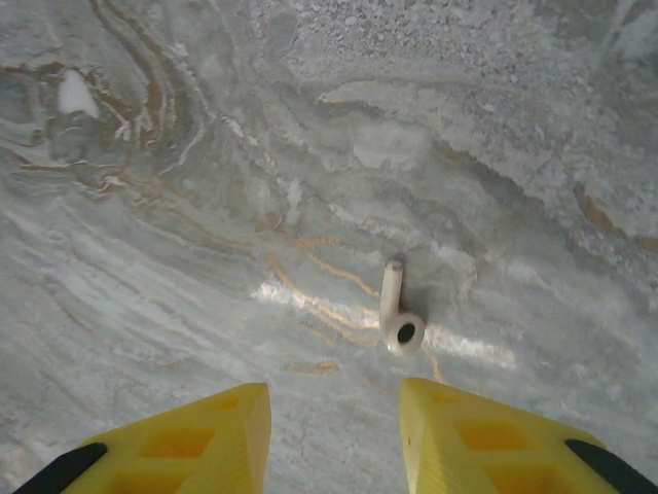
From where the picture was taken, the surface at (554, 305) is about 0.123 m away.
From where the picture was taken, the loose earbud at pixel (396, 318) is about 0.131 m away.
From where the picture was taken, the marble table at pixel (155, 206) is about 0.168 m away.
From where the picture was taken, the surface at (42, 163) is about 0.184 m away.
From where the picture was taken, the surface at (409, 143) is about 0.124 m away.
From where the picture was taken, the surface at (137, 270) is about 0.182 m away.
